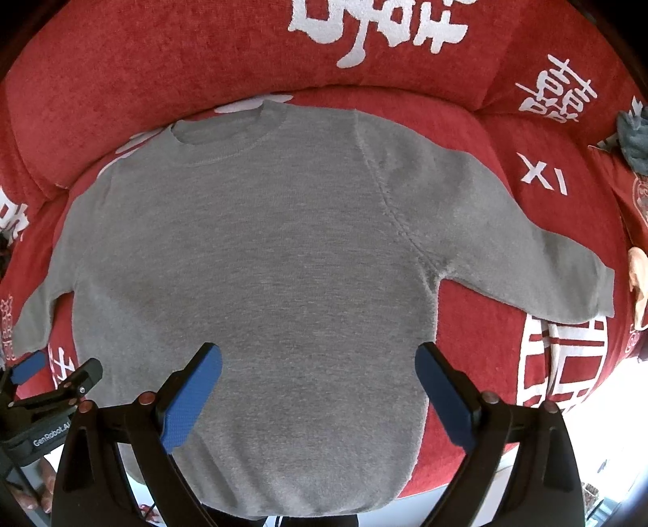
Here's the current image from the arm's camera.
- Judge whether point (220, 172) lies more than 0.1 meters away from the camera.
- Yes.
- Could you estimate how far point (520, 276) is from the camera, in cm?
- 19.1 centimeters.
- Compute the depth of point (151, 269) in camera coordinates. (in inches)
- 7.9 inches.
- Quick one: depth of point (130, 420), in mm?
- 50 millimeters.
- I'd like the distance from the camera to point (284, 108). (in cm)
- 22.6 centimeters.
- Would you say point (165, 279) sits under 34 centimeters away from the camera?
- Yes.
